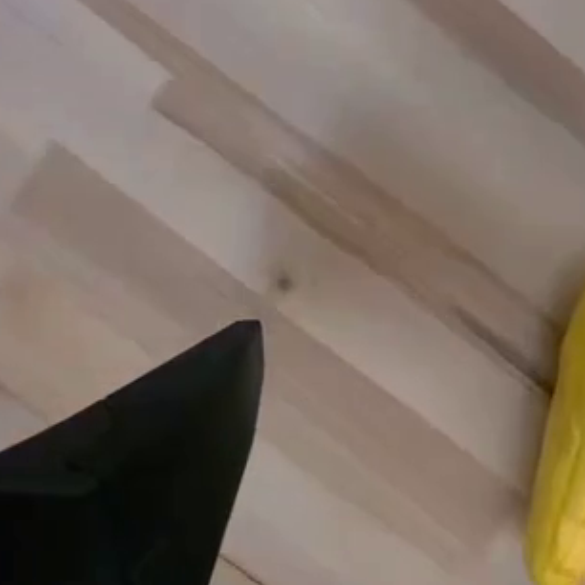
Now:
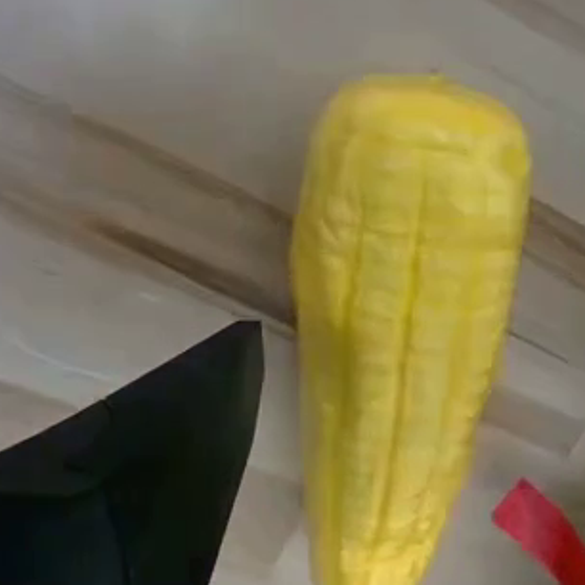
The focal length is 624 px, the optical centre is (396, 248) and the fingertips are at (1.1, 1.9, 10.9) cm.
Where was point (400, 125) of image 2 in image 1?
out of view
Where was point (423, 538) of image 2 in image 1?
out of view
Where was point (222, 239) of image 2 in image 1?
[515, 329]
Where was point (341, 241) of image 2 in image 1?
out of view
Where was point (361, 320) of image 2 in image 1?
out of view
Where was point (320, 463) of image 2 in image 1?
[559, 462]
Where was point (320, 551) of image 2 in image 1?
[541, 528]
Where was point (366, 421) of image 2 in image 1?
out of view
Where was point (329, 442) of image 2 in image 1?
[571, 452]
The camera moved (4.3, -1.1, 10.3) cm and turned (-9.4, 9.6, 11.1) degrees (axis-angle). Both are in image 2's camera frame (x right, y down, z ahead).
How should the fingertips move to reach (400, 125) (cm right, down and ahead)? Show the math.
Same point in image 1: out of view, so can't triangulate
Depth ~ 9.9 cm
Right of the camera = (x - centre x) * depth / focal length = (400 - 396) * 9.9 / 624 = 0.1 cm
Down from the camera = (y - centre y) * depth / focal length = (125 - 248) * 9.9 / 624 = -2.0 cm
From the fingertips = (right, down, depth) - fingertips = (0.1, -2.0, 9.9) - (1.1, 1.9, 10.9) = (-1.0, -3.9, -1.0) cm
Between the fingers? no
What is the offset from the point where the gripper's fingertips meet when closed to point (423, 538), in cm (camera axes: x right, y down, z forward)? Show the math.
Same point in image 1: out of view, so can't triangulate
Depth ~ 12.4 cm
Right of the camera = (x - centre x) * depth / focal length = (423 - 396) * 12.4 / 624 = 0.5 cm
Down from the camera = (y - centre y) * depth / focal length = (538 - 248) * 12.4 / 624 = 5.8 cm
From the fingertips = (right, down, depth) - fingertips = (0.5, 5.8, 12.4) - (1.1, 1.9, 10.9) = (-0.6, 3.9, 1.5) cm
Between the fingers? no
